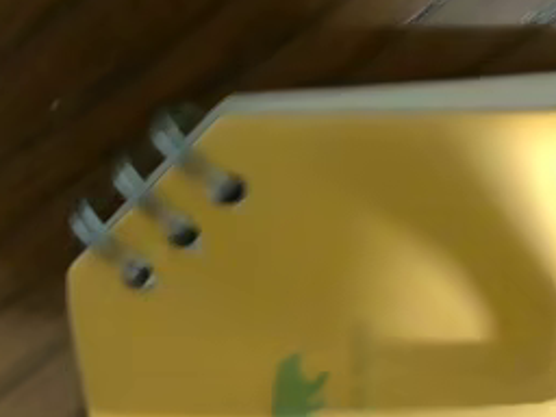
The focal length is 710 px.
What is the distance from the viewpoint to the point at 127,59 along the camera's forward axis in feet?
0.32

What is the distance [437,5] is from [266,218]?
3.8 centimetres

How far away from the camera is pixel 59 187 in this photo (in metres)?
0.10

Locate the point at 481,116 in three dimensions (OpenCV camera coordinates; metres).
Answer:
(0.025, -0.011, 0.086)

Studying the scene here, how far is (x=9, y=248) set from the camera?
0.350 feet

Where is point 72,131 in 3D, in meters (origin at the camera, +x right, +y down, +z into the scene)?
(-0.029, -0.011, 0.100)

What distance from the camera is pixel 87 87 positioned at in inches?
3.84

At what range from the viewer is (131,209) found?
8.8 cm

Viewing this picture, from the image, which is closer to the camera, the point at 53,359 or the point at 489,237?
the point at 489,237

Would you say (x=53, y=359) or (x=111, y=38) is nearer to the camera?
(x=111, y=38)

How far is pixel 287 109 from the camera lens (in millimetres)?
86

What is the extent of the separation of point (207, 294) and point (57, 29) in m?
0.04

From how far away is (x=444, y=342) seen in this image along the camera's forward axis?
98 mm

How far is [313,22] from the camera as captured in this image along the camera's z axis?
9.5cm

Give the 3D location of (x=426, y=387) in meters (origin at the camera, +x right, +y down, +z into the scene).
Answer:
(0.021, 0.025, 0.101)

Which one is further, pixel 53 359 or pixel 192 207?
pixel 53 359

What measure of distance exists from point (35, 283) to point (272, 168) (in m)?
0.05

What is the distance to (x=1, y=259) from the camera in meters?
0.11

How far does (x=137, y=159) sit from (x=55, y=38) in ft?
0.07

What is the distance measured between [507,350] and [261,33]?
5.6 cm

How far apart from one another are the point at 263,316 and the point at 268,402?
0.01 meters
